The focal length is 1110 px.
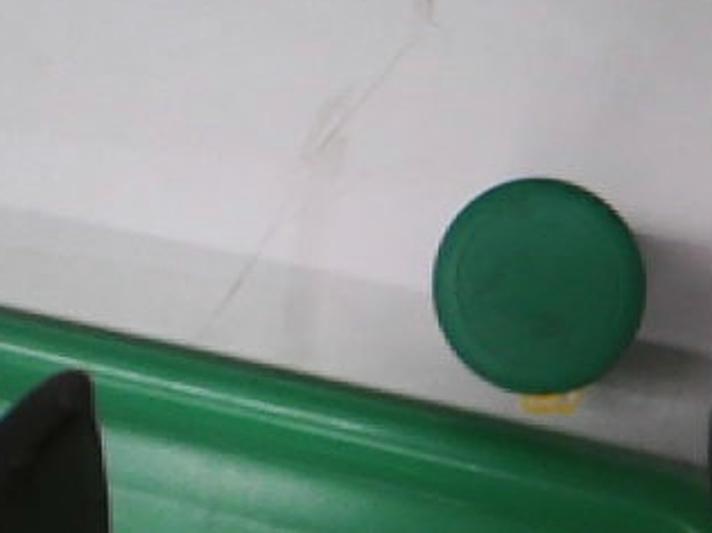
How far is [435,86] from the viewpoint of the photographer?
11.17 inches

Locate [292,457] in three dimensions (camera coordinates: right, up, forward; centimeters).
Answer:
(-1.5, -4.5, 27.4)

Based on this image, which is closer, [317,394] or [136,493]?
[317,394]

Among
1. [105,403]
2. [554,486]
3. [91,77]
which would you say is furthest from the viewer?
[91,77]

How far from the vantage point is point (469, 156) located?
281 millimetres

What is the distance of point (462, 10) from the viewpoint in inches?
11.20

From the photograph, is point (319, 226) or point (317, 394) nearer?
point (317, 394)

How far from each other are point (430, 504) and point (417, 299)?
49 millimetres

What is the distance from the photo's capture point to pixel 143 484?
11.15 inches

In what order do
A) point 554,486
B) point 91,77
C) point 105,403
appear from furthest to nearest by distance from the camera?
1. point 91,77
2. point 105,403
3. point 554,486

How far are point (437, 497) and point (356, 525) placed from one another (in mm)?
21

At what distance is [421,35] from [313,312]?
0.252ft

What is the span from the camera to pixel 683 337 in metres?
0.270

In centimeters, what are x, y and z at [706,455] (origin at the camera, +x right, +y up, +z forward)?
(8.3, -4.4, 26.8)

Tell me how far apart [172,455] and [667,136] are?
0.146 m

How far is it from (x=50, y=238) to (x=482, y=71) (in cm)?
11.9

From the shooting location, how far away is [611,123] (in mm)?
277

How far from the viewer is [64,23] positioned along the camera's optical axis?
0.299m

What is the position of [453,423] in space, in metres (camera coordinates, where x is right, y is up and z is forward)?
(0.021, -0.034, 0.250)

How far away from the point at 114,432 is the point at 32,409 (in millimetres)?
183

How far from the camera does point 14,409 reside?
4.23 inches

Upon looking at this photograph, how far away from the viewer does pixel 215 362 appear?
26.2cm
